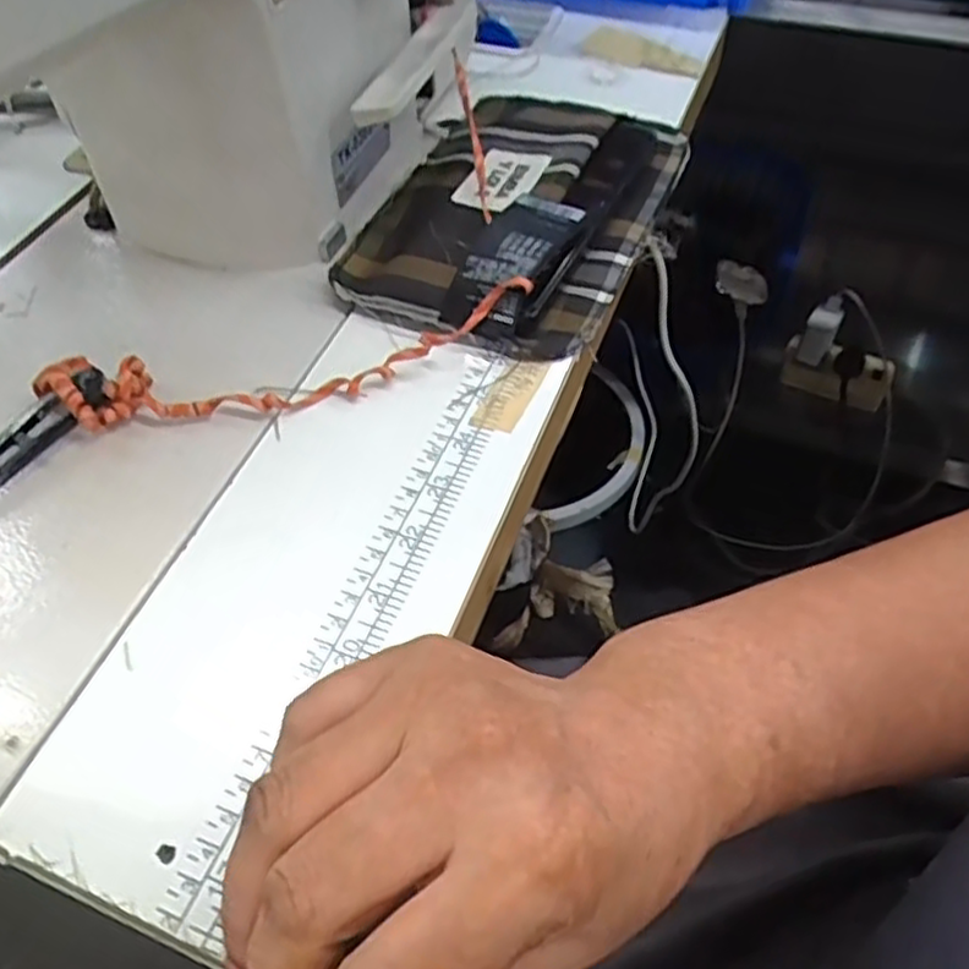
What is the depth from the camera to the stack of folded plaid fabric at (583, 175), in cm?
41.3
